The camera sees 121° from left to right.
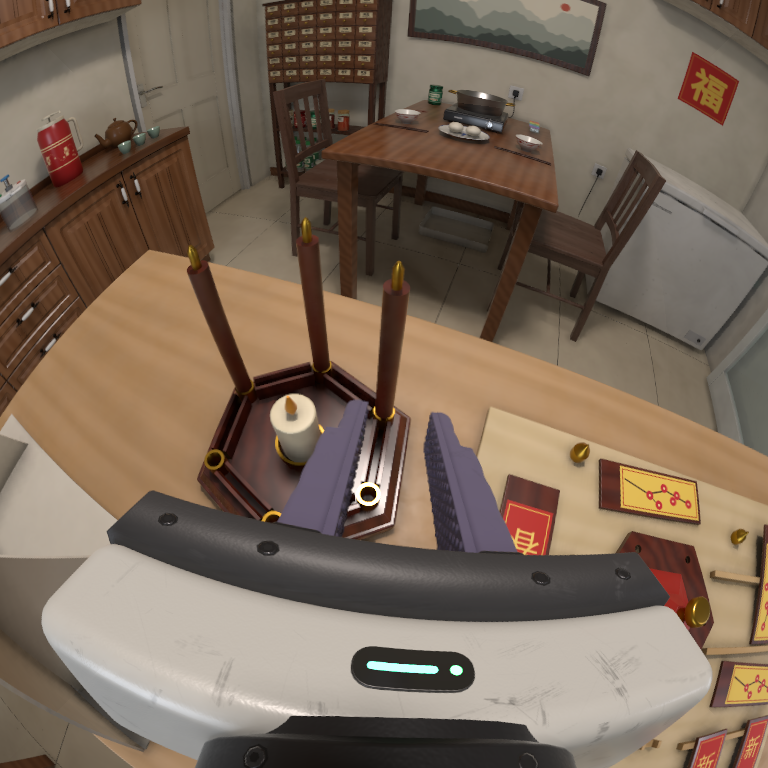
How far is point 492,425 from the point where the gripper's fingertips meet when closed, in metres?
0.181

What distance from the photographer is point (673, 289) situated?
4.858ft

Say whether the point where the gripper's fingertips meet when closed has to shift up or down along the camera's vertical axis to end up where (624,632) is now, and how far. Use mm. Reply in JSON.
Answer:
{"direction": "down", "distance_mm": 24}

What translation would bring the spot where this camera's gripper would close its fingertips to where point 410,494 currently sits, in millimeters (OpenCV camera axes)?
(17, 77, 113)

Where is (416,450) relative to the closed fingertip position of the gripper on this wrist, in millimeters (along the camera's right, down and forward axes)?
(24, 40, 139)

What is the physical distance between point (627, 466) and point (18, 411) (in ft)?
2.583

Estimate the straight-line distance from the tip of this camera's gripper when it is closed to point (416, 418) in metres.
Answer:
0.162

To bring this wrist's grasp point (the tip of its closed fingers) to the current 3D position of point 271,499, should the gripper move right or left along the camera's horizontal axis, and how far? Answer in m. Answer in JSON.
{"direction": "left", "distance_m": 0.102}

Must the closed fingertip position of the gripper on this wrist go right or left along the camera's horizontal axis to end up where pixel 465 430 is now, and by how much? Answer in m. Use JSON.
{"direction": "right", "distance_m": 0.076}

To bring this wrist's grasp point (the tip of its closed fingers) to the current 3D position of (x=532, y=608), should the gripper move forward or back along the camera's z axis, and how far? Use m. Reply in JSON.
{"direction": "back", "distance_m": 0.149}

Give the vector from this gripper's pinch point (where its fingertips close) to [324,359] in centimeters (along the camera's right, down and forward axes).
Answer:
(-6.2, -4.7, 12.2)

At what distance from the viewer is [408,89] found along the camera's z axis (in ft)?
5.733

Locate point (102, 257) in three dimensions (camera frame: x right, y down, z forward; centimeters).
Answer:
(-114.3, -51.4, 109.7)

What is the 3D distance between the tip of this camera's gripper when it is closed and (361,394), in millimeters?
133

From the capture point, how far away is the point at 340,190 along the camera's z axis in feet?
3.925

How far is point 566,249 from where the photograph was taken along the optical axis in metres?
1.303

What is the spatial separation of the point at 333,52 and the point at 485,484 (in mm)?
2415

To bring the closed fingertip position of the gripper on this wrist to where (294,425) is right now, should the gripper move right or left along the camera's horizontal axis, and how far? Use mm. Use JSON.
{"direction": "left", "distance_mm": 74}

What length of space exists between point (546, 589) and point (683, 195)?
1937 mm

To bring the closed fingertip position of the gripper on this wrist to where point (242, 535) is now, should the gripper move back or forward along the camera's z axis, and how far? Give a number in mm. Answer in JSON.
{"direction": "back", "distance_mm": 139}
